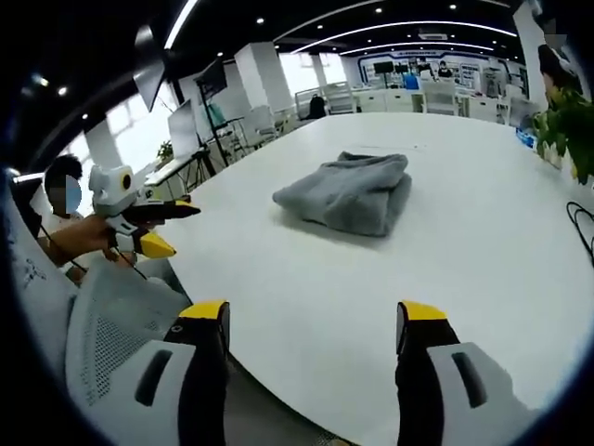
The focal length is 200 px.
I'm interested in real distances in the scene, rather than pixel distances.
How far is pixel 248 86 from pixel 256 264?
5.023 m

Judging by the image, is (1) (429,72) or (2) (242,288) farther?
(1) (429,72)

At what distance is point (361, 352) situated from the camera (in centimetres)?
14.6

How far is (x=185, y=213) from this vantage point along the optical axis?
0.917 feet

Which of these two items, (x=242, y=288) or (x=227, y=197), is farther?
(x=227, y=197)

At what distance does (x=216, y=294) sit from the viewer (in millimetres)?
248

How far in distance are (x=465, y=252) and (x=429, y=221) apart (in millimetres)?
76

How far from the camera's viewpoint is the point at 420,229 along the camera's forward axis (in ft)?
0.799

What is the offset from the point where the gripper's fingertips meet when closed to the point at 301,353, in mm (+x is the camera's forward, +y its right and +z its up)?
(33, -17, -80)

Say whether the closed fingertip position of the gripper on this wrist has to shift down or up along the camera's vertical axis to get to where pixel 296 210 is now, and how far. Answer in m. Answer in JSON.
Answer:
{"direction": "up", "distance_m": 0.065}

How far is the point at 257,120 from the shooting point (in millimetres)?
3354

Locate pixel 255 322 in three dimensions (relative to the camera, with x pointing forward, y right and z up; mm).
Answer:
(200, -59, -124)

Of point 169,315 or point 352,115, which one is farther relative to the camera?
point 352,115

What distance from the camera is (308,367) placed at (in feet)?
0.480

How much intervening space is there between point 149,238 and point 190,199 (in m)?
0.451

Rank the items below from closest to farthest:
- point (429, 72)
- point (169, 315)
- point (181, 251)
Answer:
point (169, 315) → point (181, 251) → point (429, 72)

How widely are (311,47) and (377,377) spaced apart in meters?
7.050

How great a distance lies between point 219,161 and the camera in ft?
7.207

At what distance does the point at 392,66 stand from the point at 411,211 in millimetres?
6182

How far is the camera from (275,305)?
0.708 feet

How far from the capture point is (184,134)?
29.09 inches

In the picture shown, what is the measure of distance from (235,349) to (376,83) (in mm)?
6765

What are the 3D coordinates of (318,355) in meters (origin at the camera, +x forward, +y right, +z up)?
(0.155, 0.012, -0.134)

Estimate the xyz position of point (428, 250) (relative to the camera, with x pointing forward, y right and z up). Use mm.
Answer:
(212, 154, -43)

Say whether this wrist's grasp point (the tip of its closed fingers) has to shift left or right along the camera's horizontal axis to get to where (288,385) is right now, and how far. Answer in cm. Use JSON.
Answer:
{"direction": "left", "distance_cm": 2.9}

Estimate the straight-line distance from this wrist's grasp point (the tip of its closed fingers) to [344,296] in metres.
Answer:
0.086

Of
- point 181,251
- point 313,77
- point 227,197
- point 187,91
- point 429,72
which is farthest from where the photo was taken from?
point 313,77
